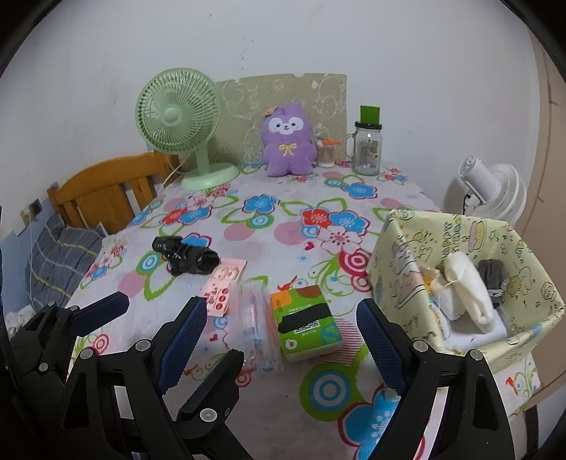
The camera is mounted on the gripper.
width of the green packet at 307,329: 5.1 centimeters
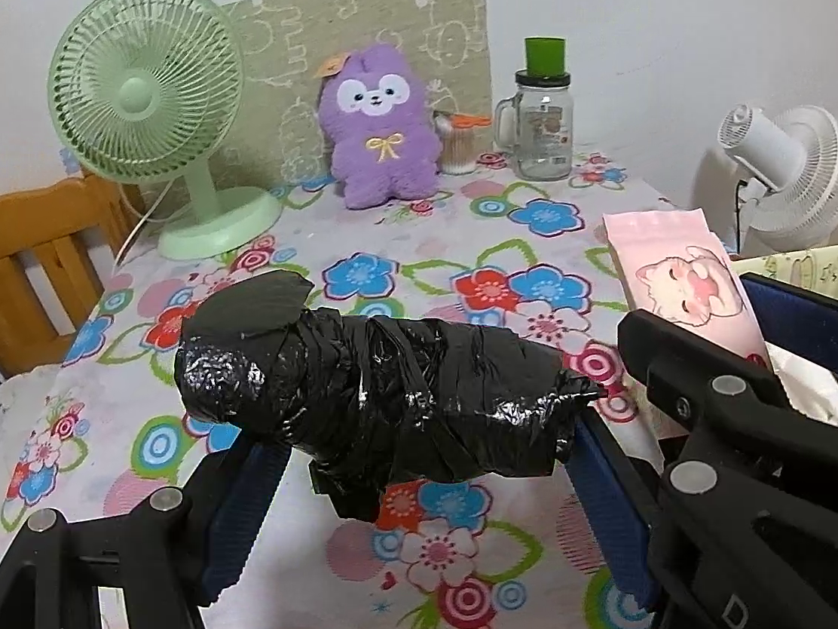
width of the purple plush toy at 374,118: 12.9 centimeters
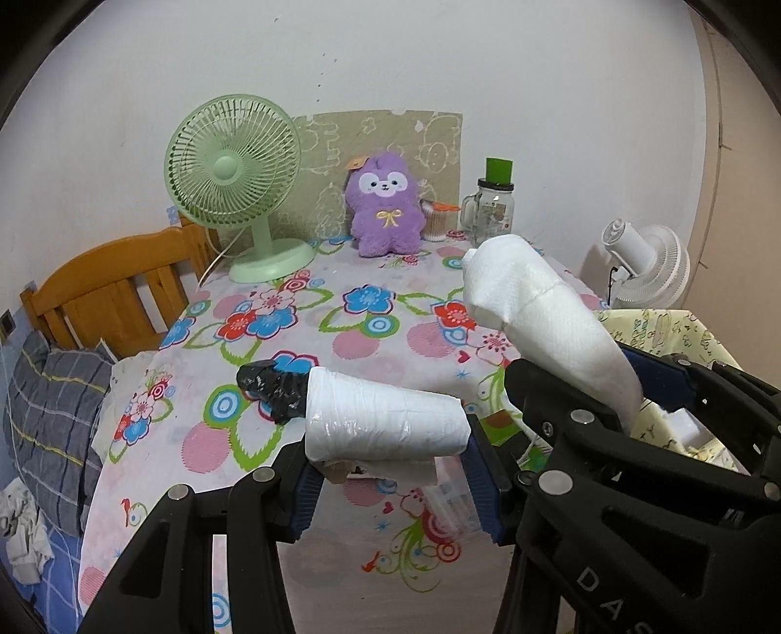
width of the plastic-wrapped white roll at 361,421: 2.6 centimeters
